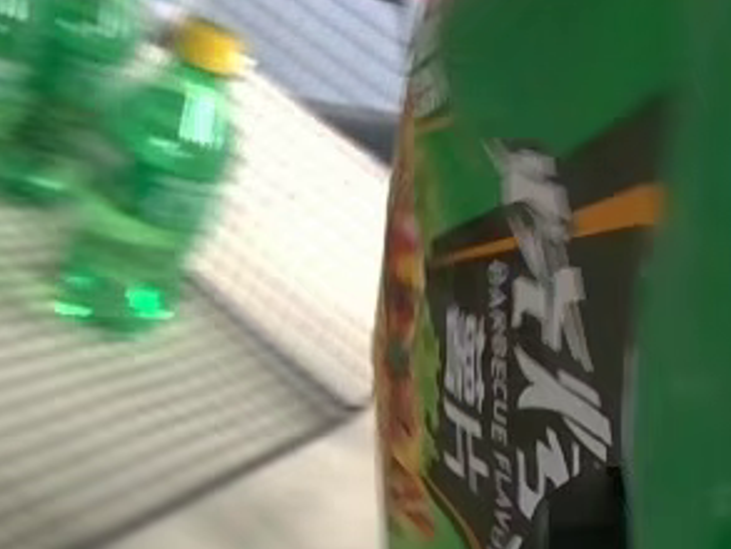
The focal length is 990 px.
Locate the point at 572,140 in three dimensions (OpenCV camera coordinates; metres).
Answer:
(0.022, -0.014, 0.106)

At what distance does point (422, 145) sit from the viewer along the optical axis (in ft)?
0.498

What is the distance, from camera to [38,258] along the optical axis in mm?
536

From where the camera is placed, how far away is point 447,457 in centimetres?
14.7

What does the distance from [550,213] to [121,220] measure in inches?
15.13

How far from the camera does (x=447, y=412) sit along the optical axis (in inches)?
5.77

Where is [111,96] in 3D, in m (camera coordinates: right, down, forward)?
(-0.126, -0.088, 0.539)

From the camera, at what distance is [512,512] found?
12.4 cm

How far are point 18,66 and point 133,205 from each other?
83mm

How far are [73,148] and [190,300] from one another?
0.320ft

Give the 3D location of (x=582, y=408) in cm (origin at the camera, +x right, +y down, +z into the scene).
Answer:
(2.4, 1.5, 10.7)

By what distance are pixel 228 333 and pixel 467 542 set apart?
424 millimetres

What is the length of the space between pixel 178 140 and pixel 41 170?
13.0 centimetres

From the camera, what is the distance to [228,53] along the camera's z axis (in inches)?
18.25

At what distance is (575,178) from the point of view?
0.106 metres

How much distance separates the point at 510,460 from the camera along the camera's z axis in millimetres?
126

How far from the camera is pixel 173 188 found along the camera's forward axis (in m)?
0.468
